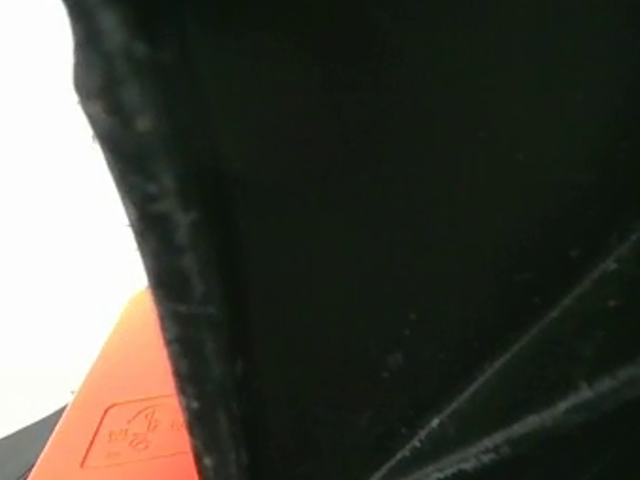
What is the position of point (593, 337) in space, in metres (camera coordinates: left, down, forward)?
(-0.018, 0.006, 0.047)

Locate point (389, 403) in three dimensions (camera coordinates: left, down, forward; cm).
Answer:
(-0.5, 1.1, 5.1)

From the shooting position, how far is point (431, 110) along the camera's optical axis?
40 mm

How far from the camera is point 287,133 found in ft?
0.130

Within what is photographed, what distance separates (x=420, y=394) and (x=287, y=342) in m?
0.011

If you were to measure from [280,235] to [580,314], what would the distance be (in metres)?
0.021

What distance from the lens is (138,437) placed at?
0.081 metres

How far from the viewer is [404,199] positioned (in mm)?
43

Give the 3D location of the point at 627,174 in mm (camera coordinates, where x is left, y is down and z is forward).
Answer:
(-19, -4, 44)

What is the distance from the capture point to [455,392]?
0.052 meters

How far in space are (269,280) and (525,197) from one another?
0.016m

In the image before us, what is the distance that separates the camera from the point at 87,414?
0.088 meters

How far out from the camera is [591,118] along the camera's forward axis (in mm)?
41

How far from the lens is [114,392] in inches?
3.65

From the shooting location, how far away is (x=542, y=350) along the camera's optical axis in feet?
0.162

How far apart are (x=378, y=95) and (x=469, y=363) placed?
21 mm
